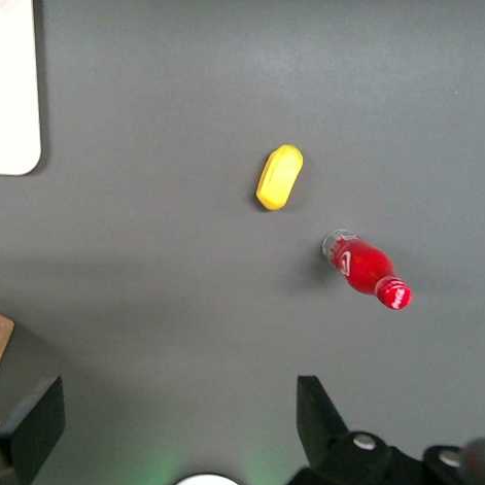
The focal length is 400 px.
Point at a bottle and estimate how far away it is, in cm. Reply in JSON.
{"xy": [368, 270], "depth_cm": 41.6}
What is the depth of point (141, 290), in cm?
56.7
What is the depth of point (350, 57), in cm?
48.5
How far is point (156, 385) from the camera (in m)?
0.606
